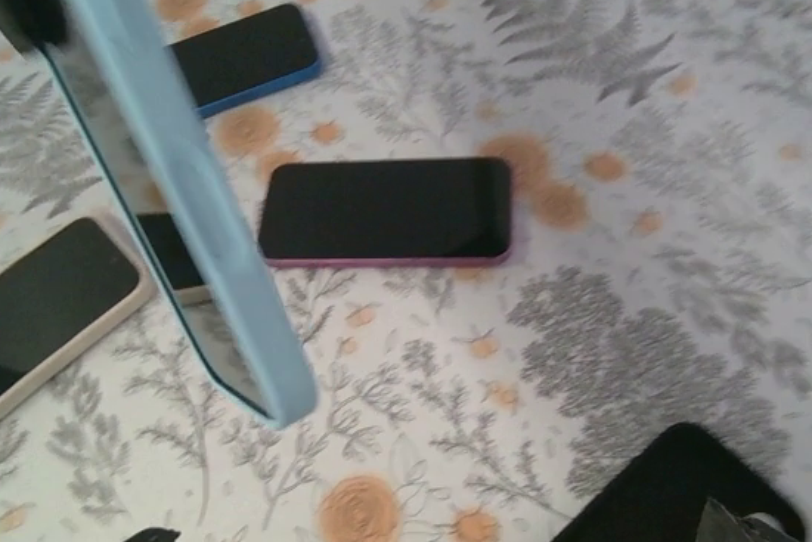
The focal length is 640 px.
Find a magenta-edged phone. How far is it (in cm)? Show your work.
Position in the image: (393, 211)
Opposite edges: (263, 212), (510, 212)
Apparent size = 510 − 263 = 247 px
Physical size ≈ 14.4 cm
Distance from the camera = focal length × physical size / apparent size = 640 × 14.4 / 247 = 37.3 cm
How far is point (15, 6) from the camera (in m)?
0.144
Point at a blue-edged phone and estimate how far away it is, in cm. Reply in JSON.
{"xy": [253, 56], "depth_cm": 42.5}
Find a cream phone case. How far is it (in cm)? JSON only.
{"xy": [92, 333], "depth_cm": 34.7}
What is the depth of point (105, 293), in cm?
35.4
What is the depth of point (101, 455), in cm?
32.7
